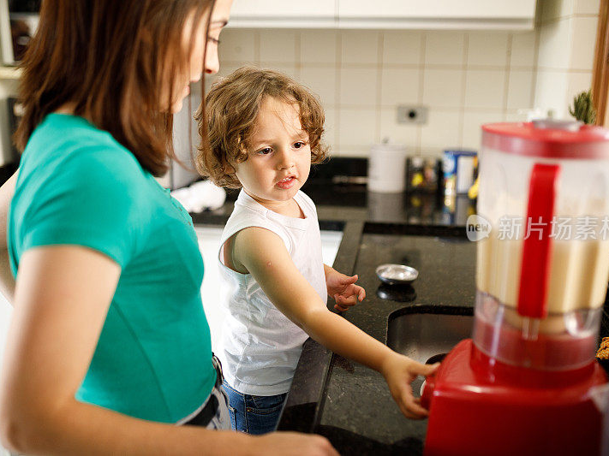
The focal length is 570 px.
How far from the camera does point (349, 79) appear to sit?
2.35 metres

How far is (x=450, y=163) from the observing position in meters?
2.19

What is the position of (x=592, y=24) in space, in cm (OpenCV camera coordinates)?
(87, -61, 170)

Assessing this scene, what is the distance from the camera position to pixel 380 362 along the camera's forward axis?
66 cm

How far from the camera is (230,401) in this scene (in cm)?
105

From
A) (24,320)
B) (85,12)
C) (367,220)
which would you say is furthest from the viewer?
(367,220)

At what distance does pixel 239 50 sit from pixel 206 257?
939 mm

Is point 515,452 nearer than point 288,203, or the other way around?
point 515,452

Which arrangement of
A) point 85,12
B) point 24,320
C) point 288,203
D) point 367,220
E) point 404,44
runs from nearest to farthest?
point 24,320 < point 85,12 < point 288,203 < point 367,220 < point 404,44

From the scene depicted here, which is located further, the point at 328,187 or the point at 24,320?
the point at 328,187

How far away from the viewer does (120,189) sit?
0.49 meters

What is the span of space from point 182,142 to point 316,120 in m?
1.17

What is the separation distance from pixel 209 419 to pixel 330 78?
187 cm

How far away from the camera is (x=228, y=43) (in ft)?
7.78

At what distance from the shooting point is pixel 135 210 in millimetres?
507

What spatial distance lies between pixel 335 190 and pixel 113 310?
71.9 inches

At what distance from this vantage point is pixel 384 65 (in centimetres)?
231

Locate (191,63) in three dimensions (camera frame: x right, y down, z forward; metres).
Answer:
(-0.11, -0.16, 0.57)

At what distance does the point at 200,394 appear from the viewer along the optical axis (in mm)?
696

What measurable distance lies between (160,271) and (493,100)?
6.51ft

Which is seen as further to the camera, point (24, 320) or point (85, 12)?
point (85, 12)

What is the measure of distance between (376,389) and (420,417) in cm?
16

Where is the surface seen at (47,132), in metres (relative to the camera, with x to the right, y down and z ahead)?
(-0.24, -0.09, 0.53)
